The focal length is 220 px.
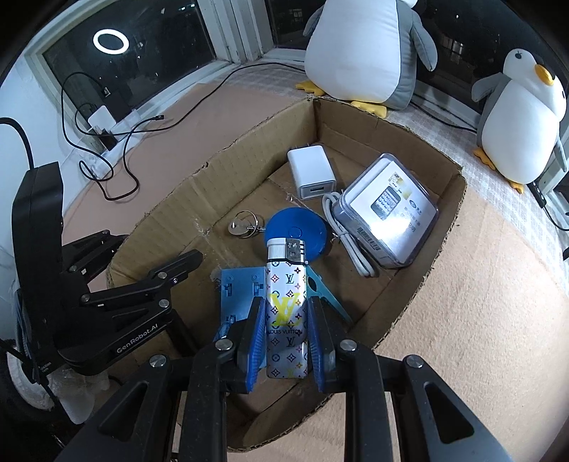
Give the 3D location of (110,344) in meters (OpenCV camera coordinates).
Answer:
(-0.096, 0.054, 0.083)

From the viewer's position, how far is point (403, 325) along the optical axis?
5.88 inches

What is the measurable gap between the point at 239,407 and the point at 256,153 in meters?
0.219

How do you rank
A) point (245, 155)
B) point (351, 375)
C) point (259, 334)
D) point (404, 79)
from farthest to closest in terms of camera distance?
point (404, 79) → point (245, 155) → point (259, 334) → point (351, 375)

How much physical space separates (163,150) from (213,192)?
0.199 meters

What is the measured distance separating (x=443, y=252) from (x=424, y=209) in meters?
0.056

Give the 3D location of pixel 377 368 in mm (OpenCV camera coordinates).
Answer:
(31, 42, 62)

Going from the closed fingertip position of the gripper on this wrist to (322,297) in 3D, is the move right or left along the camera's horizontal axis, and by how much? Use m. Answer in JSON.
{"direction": "right", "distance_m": 0.025}

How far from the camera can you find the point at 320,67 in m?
0.240

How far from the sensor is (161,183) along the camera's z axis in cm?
25.3

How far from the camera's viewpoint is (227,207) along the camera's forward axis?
0.677ft

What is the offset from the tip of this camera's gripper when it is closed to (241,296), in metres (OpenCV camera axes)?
(-0.035, 0.001, 0.032)

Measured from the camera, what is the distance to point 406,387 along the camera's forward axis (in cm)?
5.5

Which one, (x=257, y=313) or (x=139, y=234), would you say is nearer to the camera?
(x=257, y=313)

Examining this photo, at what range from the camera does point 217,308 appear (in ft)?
0.560

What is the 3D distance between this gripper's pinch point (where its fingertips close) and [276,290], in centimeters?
2.2

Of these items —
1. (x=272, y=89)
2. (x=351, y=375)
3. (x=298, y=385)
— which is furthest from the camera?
(x=272, y=89)

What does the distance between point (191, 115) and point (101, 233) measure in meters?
0.283

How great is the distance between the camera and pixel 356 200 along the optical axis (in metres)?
0.141

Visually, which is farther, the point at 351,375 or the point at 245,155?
the point at 245,155

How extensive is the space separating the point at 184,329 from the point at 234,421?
3.40 inches

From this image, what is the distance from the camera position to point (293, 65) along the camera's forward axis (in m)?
0.362

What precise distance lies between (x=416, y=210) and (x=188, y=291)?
0.662 ft

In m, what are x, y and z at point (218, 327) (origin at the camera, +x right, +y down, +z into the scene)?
(-0.054, 0.065, 0.164)

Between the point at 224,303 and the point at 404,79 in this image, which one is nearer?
the point at 224,303

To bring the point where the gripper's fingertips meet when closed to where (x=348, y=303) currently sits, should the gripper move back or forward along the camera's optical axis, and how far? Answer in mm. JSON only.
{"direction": "forward", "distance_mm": 30}

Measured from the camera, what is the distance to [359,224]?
14.2 cm
